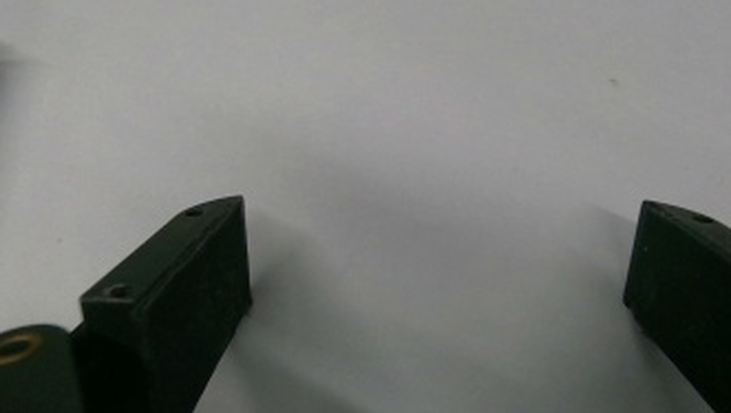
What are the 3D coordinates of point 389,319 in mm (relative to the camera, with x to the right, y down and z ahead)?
(5, 23, 99)

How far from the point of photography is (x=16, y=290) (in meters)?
0.106

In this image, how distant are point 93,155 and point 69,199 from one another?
0.012 meters

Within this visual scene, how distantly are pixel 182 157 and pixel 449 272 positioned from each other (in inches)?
2.76

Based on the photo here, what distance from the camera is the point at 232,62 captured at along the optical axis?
0.438 ft

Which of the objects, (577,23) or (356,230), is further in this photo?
(577,23)

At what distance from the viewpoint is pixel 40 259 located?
10.9cm

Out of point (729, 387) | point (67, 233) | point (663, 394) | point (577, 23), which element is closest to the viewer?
point (729, 387)

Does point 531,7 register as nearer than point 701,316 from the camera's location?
No

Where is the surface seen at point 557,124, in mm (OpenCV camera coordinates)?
(49, -21, 120)

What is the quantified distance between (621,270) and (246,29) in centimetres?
11.7

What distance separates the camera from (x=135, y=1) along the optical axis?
0.146 m

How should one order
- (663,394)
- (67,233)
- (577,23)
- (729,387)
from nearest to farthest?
(729,387) < (663,394) < (67,233) < (577,23)

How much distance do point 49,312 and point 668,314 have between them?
117mm

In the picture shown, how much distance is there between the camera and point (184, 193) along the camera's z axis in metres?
0.115

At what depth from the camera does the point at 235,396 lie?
9.4 centimetres

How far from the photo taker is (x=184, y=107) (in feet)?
0.416

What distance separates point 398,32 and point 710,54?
89 mm

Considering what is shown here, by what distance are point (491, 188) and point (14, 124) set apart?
0.122 m

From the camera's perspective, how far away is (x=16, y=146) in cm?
12.3

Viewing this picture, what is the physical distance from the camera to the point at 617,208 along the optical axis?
109mm

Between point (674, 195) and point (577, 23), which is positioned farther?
point (577, 23)

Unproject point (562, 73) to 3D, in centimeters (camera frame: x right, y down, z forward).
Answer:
(5.4, -3.6, 12.8)
